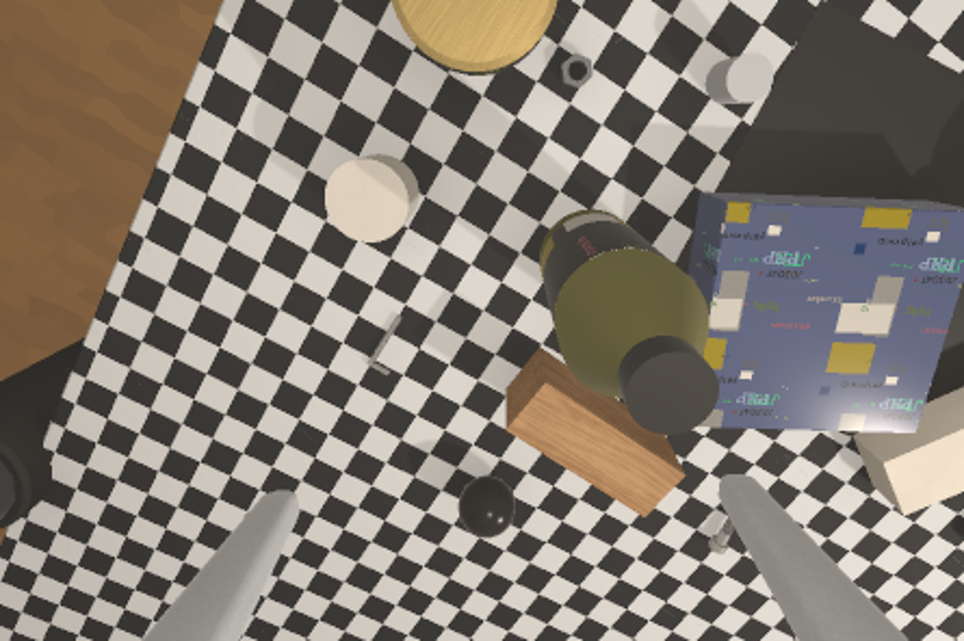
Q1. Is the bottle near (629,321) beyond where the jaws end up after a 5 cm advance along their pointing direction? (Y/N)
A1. Y

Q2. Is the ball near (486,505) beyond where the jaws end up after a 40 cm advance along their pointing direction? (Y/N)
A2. N

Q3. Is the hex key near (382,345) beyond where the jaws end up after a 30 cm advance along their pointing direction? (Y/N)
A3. N

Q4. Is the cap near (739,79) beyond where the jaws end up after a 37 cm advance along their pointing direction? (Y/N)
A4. N

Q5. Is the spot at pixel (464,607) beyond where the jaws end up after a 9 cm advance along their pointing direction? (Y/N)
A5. Y

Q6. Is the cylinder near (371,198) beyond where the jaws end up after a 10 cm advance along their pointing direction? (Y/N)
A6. Y

